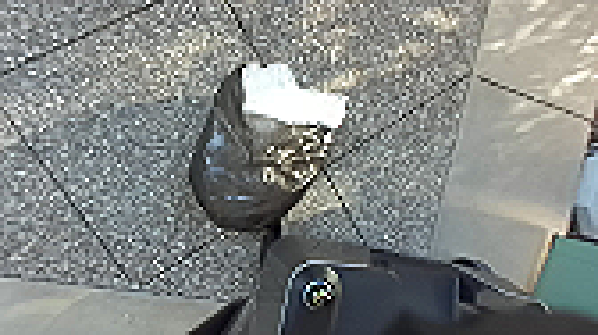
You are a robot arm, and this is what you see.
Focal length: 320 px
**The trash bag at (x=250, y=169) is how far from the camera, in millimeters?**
666 mm.

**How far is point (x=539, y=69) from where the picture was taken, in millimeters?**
1208 mm.

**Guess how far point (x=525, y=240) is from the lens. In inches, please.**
46.5 in.

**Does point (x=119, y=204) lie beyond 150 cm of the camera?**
No.

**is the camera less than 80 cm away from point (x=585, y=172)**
No.

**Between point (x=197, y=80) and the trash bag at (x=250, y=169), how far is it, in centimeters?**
33.6 cm.

